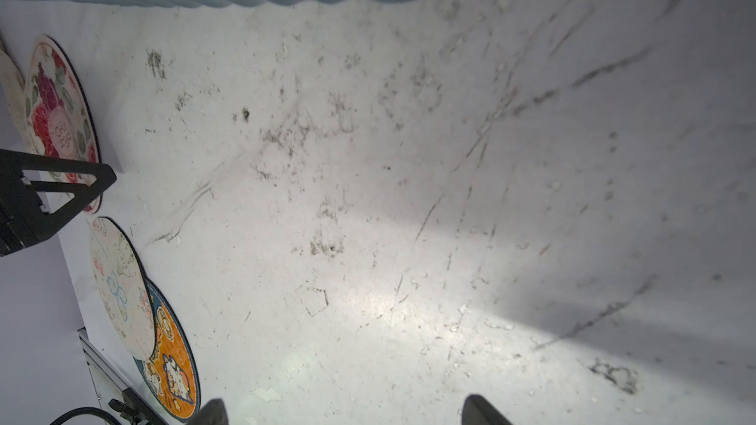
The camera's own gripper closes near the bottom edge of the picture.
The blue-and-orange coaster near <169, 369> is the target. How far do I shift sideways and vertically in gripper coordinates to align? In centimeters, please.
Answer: Left 20.2 centimeters and down 17.6 centimeters
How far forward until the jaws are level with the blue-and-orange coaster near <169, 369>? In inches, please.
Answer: Approx. 6.9 inches
